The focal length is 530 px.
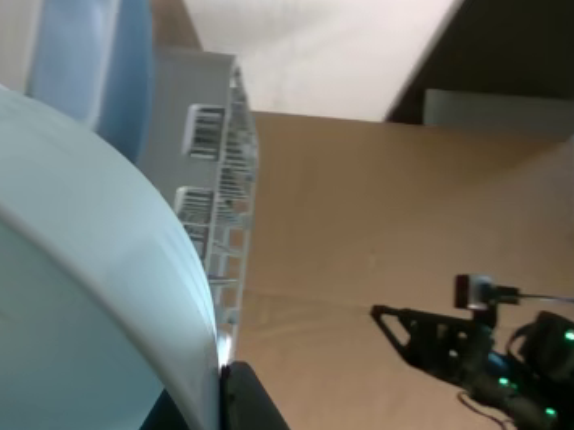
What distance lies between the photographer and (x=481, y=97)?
4.100 ft

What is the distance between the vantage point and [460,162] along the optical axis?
4.047ft

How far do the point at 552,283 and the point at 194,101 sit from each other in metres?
0.946

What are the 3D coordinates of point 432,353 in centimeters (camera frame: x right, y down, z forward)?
(15.4, 15.0, 60.2)

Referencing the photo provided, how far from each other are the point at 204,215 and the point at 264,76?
0.513 meters

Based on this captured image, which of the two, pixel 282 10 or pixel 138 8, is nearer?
pixel 138 8

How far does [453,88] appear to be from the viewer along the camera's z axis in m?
1.171

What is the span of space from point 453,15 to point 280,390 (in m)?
0.814

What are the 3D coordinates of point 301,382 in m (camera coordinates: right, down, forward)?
(0.026, 0.363, 1.168)

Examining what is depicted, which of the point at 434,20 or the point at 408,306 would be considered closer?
the point at 434,20

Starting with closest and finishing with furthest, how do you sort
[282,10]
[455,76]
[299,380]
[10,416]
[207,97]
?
[10,416]
[207,97]
[282,10]
[455,76]
[299,380]

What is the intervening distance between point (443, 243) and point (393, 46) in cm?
51.5

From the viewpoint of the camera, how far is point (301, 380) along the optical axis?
116.8cm

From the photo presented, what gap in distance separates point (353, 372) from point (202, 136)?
0.761 metres

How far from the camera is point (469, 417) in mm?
1161

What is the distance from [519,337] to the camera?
2.135ft

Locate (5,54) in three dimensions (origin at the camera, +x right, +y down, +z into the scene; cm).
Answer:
(-12.3, -7.1, 21.2)

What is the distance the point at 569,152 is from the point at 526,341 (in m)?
0.762

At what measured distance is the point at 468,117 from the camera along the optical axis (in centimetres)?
124.4

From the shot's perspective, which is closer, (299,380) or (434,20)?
(434,20)

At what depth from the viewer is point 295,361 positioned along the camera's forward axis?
117.3 centimetres

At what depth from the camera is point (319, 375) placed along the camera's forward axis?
1.169m

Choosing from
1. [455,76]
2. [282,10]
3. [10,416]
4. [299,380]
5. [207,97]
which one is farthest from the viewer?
[299,380]
